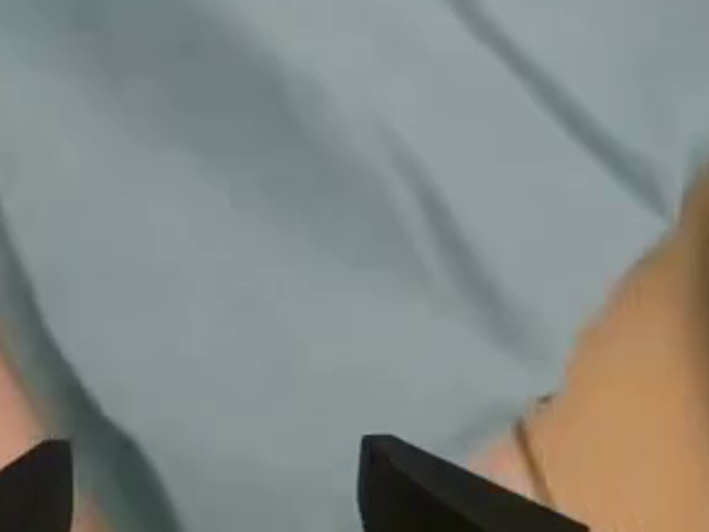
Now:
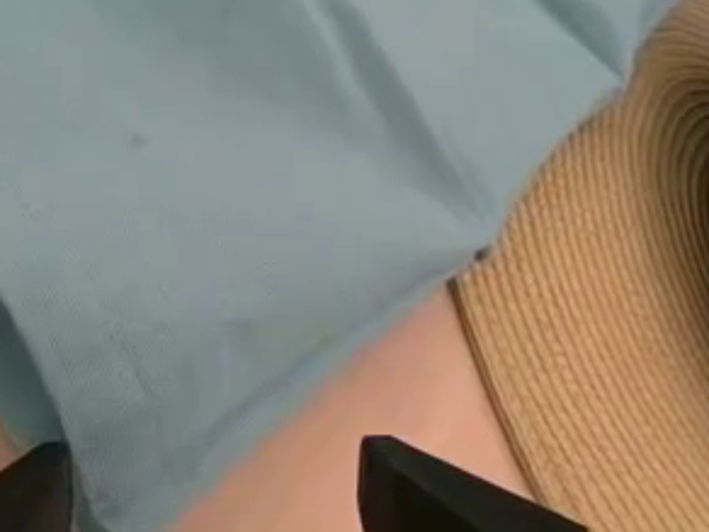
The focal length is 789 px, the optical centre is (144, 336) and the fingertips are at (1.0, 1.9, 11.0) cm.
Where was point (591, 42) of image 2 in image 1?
[641, 192]
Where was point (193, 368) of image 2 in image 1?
[296, 518]
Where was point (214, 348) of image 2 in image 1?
[312, 498]
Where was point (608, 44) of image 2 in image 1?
[657, 193]
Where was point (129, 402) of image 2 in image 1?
out of view
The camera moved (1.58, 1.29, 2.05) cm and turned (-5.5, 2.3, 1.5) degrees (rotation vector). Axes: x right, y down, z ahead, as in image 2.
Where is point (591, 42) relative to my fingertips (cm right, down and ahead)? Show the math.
Match in image 1: (641, 192)
Lens distortion: small
With the camera's turn undone = (641, 192) rotated by (5.5, -2.3, -1.5) degrees = (604, 104)
Shift in y = 104 - 42 = 62 px
Pixels from centre = 104 - 336 = -232 px
Depth = (focal length * move down - pixels from centre * move ahead) / shift = (789 * 1.29 - (-232) * 2.05) / 62 = (1017.81 - (-475.6)) / 62 = 1493.41 / 62 = 24.1 cm
Right of the camera ≈ 13.8 cm
Down from the camera ≈ -9.1 cm
Offset = (right, down, depth) - fingertips = (13.8, -9.1, 24.1) - (1.0, 1.9, 11.0) = (12.8, -11.0, 13.1) cm
Between the fingers? no
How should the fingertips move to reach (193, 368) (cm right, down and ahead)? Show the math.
Match in image 1: (296, 518)
Lens distortion: small
With the camera's turn undone = (296, 518) rotated by (5.5, -2.3, -1.5) degrees = (265, 435)
Shift in x = 265 - 193 = 72 px
Pixels from centre = 265 - 144 = 121 px
Depth = (focal length * move right - pixels from centre * move ahead) / shift = (789 * 1.58 - 121 * 2.05) / 72 = (1246.62 - 248.05) / 72 = 998.57 / 72 = 13.9 cm
Right of the camera = (x - centre x) * depth / focal length = (193 - 144) * 13.9 / 789 = 0.9 cm
Down from the camera = (y - centre y) * depth / focal length = (368 - 336) * 13.9 / 789 = 0.6 cm
Offset = (right, down, depth) - fingertips = (0.9, 0.6, 13.9) - (1.0, 1.9, 11.0) = (-0.1, -1.3, 2.9) cm
Between the fingers? no
